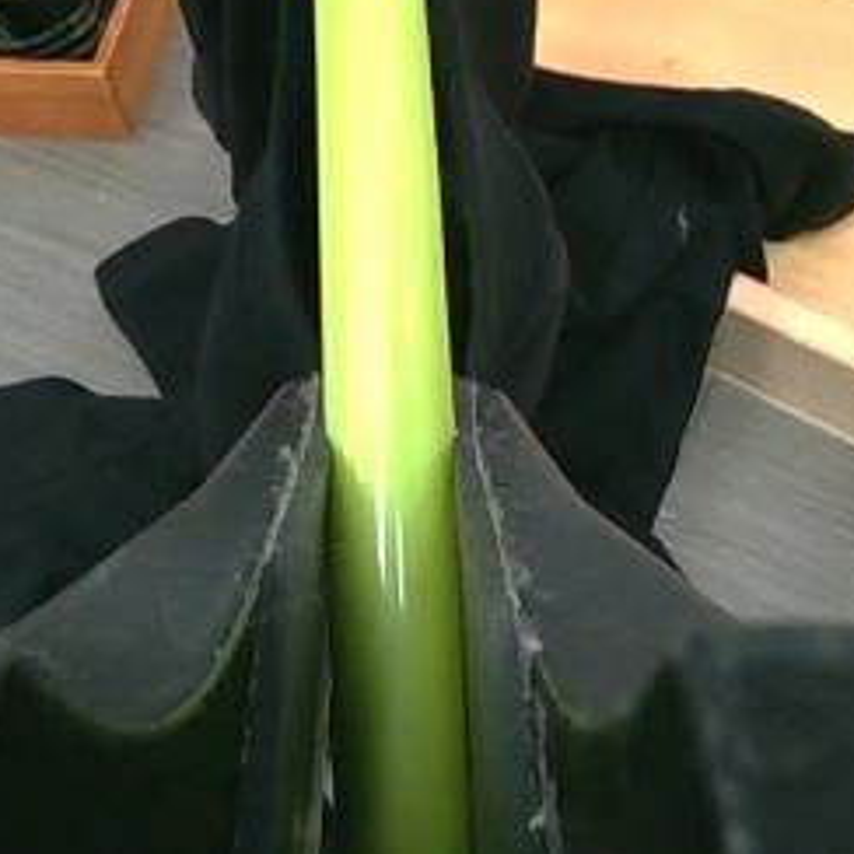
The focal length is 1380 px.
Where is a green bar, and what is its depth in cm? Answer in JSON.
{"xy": [386, 369], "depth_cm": 12.3}
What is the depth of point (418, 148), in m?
0.135
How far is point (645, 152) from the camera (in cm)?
52.9
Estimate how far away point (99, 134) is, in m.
0.664
